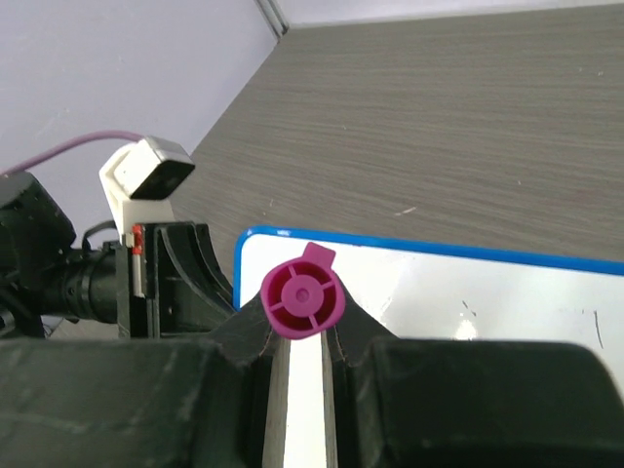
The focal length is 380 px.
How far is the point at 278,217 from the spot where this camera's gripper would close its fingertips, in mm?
343

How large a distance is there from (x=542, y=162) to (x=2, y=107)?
26.24 inches

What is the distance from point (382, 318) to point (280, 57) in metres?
0.617

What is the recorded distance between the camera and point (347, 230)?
1.408 ft

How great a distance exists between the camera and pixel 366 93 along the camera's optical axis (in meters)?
0.541

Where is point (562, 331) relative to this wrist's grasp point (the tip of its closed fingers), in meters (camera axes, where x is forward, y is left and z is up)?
(0.024, -0.117, -0.027)

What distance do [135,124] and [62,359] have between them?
0.695m

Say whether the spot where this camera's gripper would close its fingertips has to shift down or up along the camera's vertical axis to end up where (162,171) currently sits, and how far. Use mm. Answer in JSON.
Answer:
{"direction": "up", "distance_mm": 60}

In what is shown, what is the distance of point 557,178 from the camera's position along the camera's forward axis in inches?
13.90

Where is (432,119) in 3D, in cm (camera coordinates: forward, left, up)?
(46.0, -14.4, 13.8)

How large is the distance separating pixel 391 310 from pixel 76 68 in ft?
1.940

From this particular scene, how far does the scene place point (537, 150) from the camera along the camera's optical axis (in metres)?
0.377

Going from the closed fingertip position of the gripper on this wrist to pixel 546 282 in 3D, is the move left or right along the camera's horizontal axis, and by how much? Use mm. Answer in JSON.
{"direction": "right", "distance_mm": 111}

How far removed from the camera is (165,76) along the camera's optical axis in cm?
65.3

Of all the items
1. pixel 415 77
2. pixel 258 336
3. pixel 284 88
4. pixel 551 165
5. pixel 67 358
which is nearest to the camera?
pixel 67 358

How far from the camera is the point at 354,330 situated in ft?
0.284

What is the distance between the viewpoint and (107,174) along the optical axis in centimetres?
26.0

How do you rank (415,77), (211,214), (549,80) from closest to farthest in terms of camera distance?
(549,80) → (415,77) → (211,214)

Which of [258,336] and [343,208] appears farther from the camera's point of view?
[343,208]

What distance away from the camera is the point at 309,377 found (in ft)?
0.876

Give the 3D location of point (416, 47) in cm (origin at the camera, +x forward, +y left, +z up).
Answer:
(54.5, -14.9, 26.8)

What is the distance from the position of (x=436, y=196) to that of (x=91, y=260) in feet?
1.059

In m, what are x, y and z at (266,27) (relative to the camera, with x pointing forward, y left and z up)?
(0.773, 0.095, 0.420)

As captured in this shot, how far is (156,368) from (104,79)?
68.4 cm

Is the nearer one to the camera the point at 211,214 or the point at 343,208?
the point at 343,208

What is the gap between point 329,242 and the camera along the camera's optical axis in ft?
0.795

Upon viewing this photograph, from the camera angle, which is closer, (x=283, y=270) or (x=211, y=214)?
(x=283, y=270)
